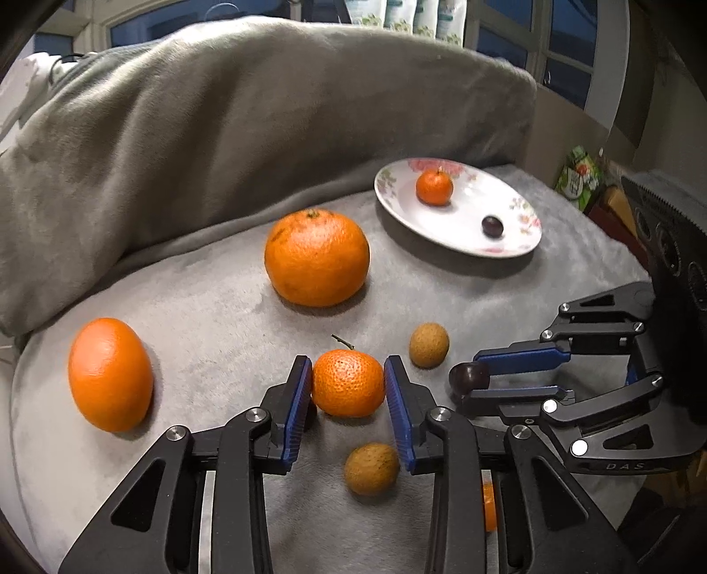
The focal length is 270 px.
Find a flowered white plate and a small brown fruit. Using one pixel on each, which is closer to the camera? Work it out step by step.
Flowered white plate: pixel (480, 194), depth: about 28.2 cm
Small brown fruit: pixel (431, 339), depth: about 15.3 cm
Comparison: 15.3 < 28.2
Closer: small brown fruit
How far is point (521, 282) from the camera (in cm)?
20.7
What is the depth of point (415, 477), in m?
0.116
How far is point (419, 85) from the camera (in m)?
0.229
